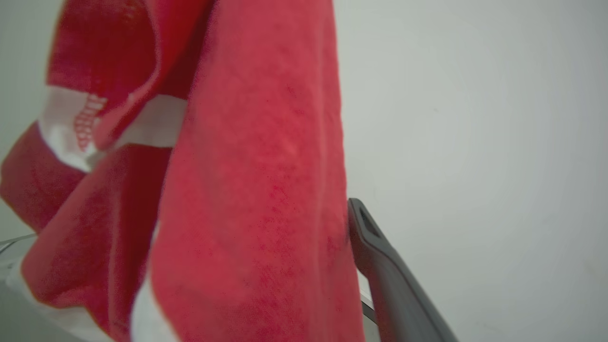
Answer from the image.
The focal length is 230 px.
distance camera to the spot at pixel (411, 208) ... 58.2 cm
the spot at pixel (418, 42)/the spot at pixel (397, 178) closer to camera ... The spot at pixel (418, 42)
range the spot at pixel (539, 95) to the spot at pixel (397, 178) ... 30.2 cm
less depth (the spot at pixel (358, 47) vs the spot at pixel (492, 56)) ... The spot at pixel (492, 56)
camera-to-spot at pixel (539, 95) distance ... 38.7 cm
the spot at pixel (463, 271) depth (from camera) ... 53.6 cm
